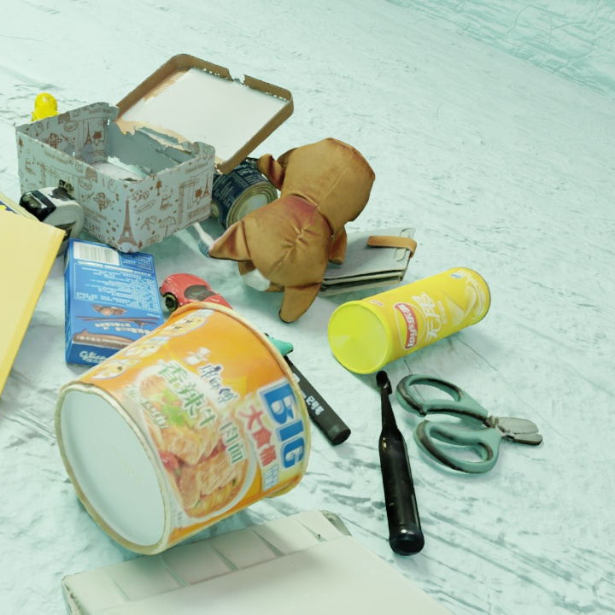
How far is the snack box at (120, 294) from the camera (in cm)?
70.7
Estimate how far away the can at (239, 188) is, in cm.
91.7
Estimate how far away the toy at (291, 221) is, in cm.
82.7
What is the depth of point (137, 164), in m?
0.783
